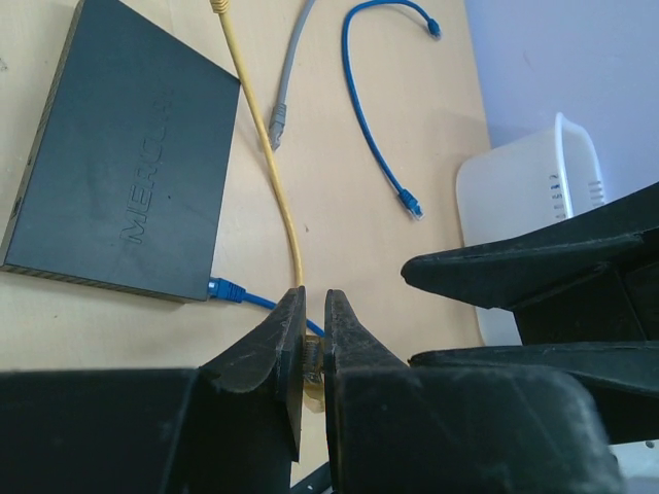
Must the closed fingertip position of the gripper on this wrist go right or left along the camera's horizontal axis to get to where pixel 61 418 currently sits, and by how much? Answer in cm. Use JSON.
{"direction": "left", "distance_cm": 1.6}

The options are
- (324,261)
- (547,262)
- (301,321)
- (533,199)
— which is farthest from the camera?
(533,199)

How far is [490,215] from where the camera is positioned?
527mm

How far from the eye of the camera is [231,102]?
274 millimetres

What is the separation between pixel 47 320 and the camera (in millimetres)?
200

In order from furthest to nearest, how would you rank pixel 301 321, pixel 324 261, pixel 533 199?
pixel 533 199, pixel 324 261, pixel 301 321

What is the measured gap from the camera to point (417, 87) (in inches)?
20.91

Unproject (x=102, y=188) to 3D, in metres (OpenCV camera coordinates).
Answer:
(-0.119, -0.033, 0.207)

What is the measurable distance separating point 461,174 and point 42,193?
504 mm

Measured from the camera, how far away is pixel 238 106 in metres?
0.308

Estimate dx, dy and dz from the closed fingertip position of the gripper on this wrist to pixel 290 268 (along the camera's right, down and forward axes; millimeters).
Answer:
(-28, -4, 175)

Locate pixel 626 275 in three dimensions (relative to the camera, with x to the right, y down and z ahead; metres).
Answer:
(0.120, 0.009, 0.163)

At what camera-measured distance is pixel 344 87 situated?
411 mm

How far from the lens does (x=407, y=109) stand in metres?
0.501

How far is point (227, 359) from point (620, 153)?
2.415 ft

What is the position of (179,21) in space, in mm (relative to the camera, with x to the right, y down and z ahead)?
(-107, -162, 279)

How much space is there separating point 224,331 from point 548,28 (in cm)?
72.4

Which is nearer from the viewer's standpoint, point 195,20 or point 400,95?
point 195,20

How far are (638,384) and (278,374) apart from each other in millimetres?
116

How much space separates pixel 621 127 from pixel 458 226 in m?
0.318

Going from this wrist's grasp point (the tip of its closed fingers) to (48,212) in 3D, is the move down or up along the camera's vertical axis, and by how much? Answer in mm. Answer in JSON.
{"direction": "up", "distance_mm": 35}

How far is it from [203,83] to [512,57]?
25.42 inches

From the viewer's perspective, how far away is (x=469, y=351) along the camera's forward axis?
0.137 meters

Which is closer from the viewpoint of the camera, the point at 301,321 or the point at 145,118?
the point at 301,321

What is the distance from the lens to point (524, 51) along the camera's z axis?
691 millimetres

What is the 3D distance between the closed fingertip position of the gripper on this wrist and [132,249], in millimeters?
121

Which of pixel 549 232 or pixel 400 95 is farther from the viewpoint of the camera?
pixel 400 95
